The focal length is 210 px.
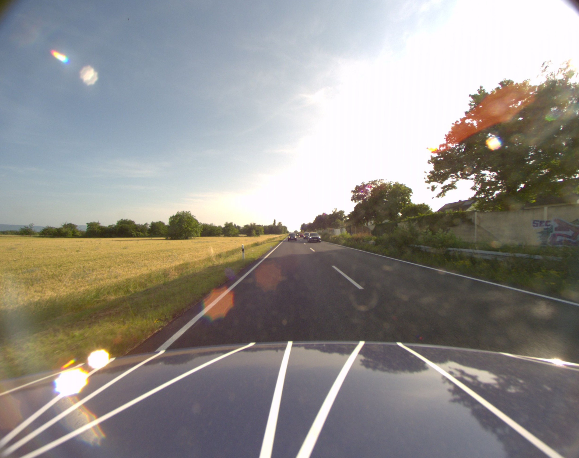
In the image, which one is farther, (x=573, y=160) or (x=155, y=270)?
(x=573, y=160)

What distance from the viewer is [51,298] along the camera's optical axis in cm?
683

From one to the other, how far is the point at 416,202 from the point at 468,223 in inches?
739

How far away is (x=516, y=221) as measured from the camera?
18.2m

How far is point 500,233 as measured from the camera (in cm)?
1960

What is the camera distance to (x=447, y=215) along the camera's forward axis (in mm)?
26094

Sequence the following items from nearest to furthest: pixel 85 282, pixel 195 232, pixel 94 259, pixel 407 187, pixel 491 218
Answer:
pixel 85 282, pixel 94 259, pixel 491 218, pixel 407 187, pixel 195 232

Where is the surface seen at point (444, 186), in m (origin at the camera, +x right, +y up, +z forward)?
(18.70, 5.03, 25.63)

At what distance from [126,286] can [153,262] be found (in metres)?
7.17

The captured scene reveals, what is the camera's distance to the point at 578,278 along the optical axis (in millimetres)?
4971

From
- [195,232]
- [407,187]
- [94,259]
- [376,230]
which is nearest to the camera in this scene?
[94,259]

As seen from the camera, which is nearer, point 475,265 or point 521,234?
point 475,265

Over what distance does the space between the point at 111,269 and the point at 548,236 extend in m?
30.2

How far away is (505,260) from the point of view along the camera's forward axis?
6870mm

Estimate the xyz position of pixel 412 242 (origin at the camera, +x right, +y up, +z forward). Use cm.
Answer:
(724, -81, 1251)

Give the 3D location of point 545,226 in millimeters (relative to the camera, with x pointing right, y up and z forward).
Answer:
(19465, 178, 16101)

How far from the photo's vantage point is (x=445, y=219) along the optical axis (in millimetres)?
26613

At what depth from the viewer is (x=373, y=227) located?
5046 cm

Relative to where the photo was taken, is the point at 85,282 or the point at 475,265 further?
the point at 85,282

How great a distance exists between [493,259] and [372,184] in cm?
5795

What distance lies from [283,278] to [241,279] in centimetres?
157

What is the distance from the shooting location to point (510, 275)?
257 inches

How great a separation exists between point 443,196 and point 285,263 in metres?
23.7
